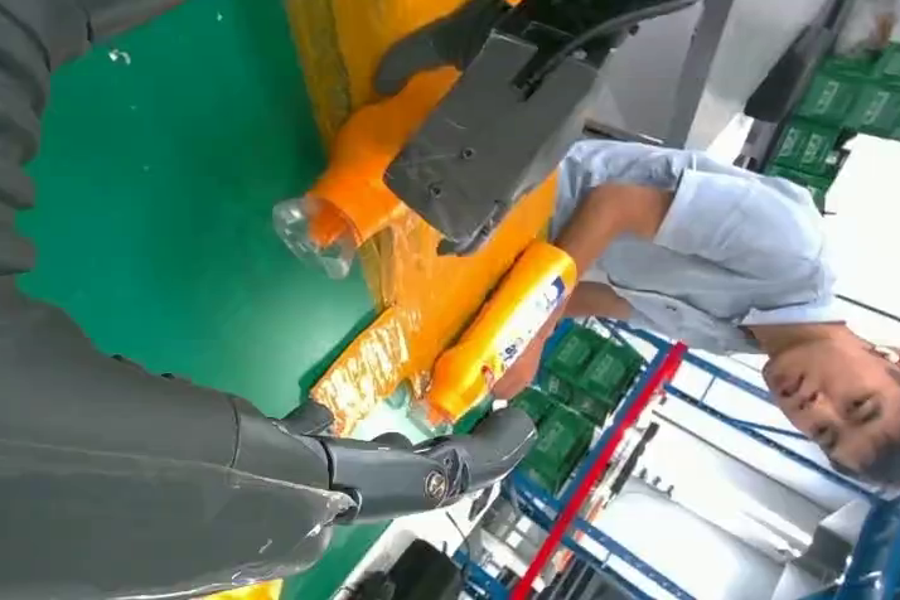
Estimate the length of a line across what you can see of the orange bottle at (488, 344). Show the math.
Actual size ≈ 25.1 cm
Edge pixels: (430, 417), (563, 252)
Size in the image = √((563 − 430)² + (417 − 252)²) = 212 px
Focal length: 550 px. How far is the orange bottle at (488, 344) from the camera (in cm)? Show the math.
Distance = focal length × actual size ÷ size in the image = 550 × 25.1 ÷ 212 = 65.1 cm
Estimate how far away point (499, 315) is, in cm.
62.7
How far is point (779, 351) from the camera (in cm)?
78.3
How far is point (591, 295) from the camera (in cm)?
99.0
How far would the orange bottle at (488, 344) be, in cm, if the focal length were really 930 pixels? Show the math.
Distance = focal length × actual size ÷ size in the image = 930 × 25.1 ÷ 212 = 110.1 cm
